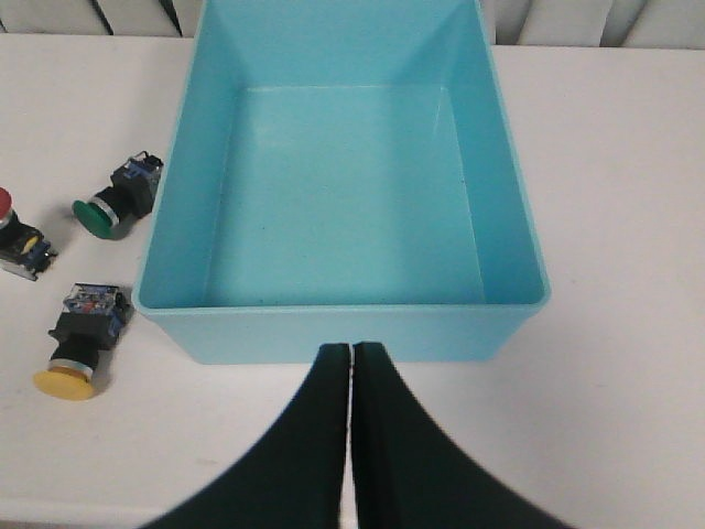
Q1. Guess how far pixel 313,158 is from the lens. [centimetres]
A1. Maybe 49.5 centimetres.

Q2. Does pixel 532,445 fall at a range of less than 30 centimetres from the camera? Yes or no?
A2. no

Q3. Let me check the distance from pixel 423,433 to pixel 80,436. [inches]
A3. ~14.1 inches

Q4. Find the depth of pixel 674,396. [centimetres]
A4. I'd estimate 38.4 centimetres.

